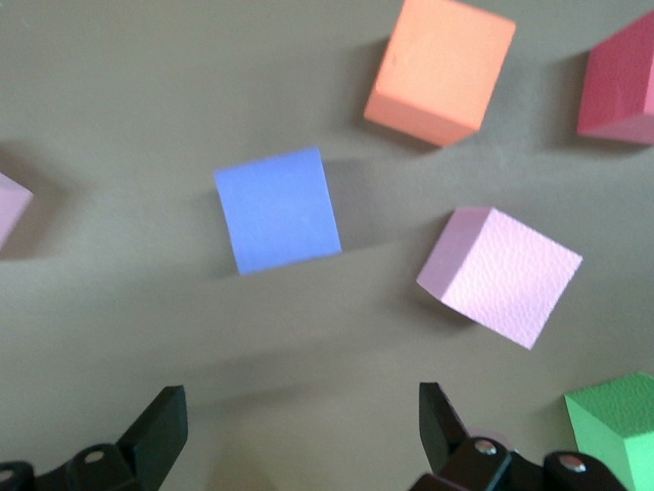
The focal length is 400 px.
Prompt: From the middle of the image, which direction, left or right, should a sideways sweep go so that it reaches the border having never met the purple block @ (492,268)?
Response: left

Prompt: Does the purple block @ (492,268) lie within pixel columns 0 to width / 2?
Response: no

